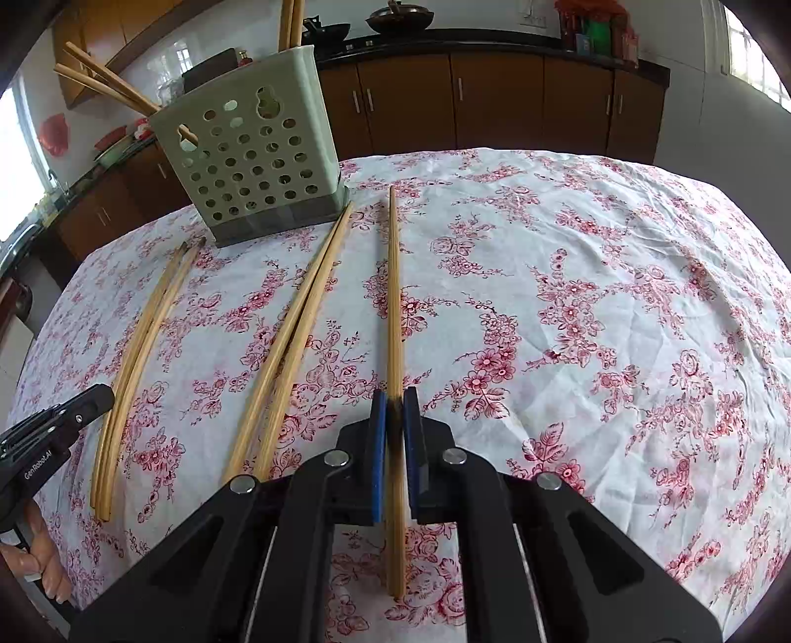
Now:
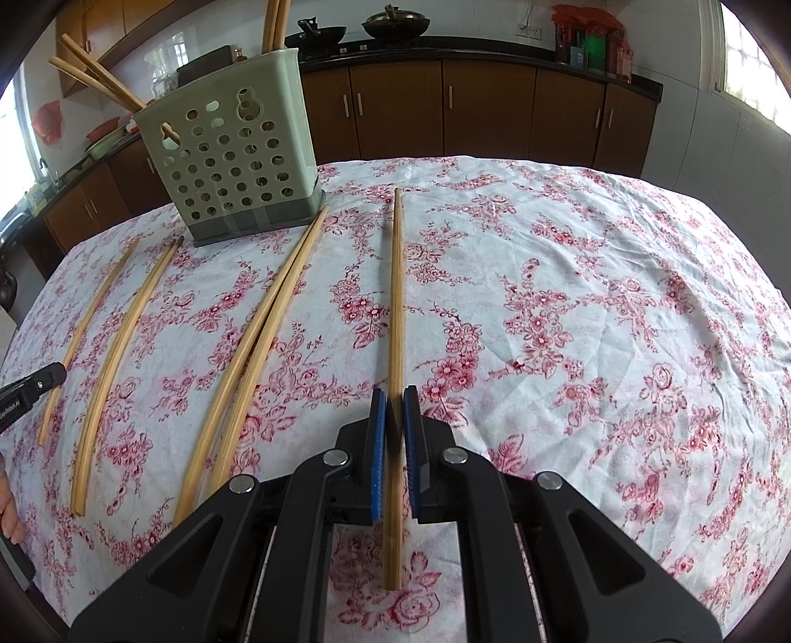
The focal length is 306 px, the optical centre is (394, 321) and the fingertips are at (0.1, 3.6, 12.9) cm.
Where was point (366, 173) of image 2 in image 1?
[387, 168]
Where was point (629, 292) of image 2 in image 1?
[654, 280]
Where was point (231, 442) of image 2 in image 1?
[270, 443]
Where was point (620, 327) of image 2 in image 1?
[648, 315]
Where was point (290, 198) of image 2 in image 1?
[314, 195]
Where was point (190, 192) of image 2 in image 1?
[210, 193]
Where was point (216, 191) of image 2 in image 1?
[237, 191]
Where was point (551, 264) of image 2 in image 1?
[579, 254]
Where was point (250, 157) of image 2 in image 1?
[272, 155]
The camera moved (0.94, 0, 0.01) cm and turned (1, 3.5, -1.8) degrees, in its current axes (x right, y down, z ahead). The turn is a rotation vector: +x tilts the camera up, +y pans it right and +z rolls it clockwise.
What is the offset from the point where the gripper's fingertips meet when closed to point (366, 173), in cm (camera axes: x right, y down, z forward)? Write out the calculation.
Same point in image 1: (387, 168)
Lens distortion: small
With the camera's turn undone = (387, 168) rotated by (-1, -3.5, 1.8) degrees = (373, 174)
Disparity in x = 373 - 366 = 7 px, too small to triangulate
Depth ≈ 28.6 cm
Right of the camera ≈ -2.9 cm
Down from the camera ≈ -15.0 cm
Offset = (right, down, depth) - fingertips = (-2.9, -15.0, 28.6) - (0.1, 3.6, 12.9) = (-3.0, -18.6, 15.7) cm
Between the fingers? no
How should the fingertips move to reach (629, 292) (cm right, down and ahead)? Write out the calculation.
Same point in image 1: (654, 280)
Lens distortion: too large to triangulate
Depth ≈ 16.3 cm
Right of the camera ≈ 16.0 cm
Down from the camera ≈ -2.0 cm
Offset = (right, down, depth) - fingertips = (16.0, -2.0, 16.3) - (0.1, 3.6, 12.9) = (15.9, -5.6, 3.4) cm
Between the fingers? no
